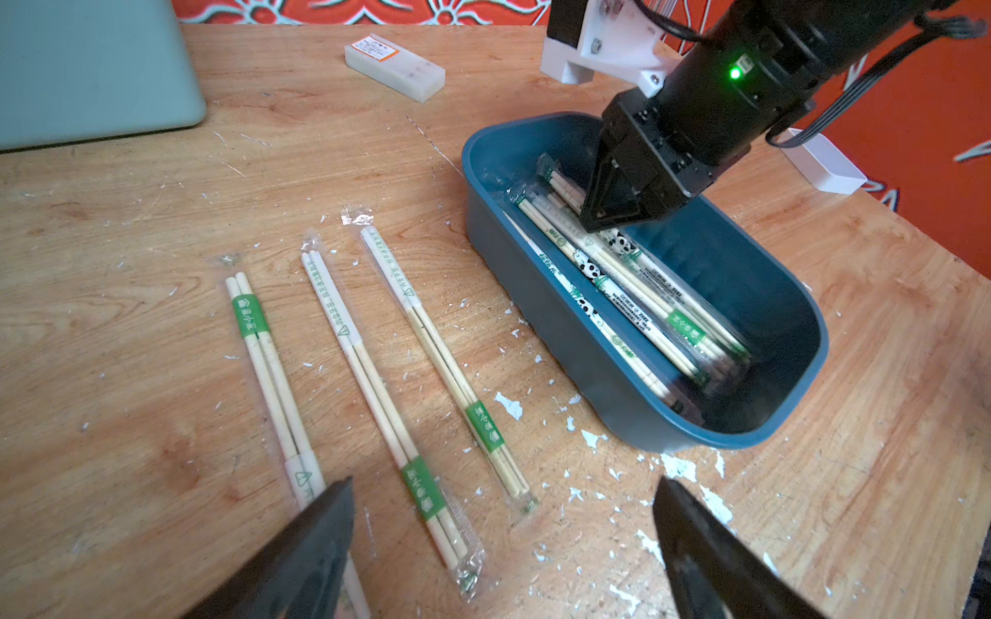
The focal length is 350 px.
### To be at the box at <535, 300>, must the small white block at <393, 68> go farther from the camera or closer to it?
Closer.

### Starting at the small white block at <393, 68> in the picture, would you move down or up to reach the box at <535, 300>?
Down.

